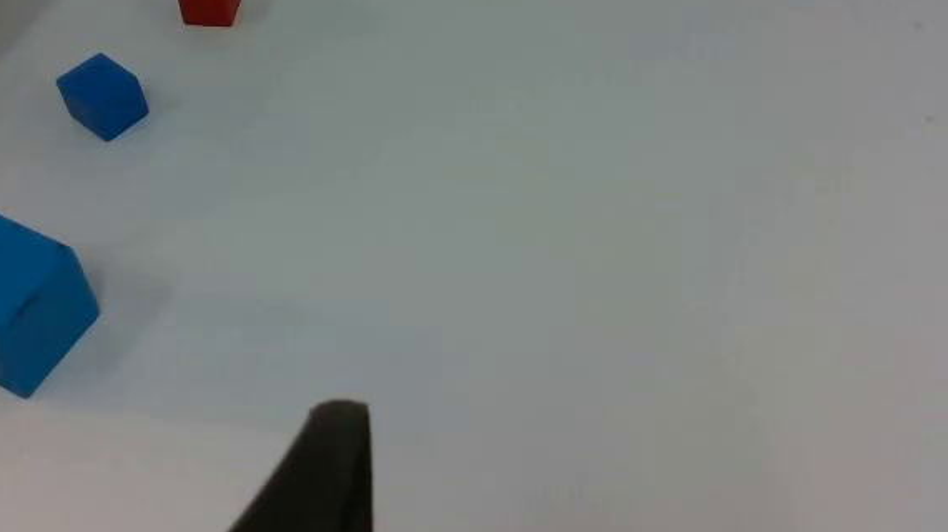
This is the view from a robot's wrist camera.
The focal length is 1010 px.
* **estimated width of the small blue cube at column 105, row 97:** 4 cm
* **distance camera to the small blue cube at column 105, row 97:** 52 cm
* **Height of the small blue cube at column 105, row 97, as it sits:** 3 cm
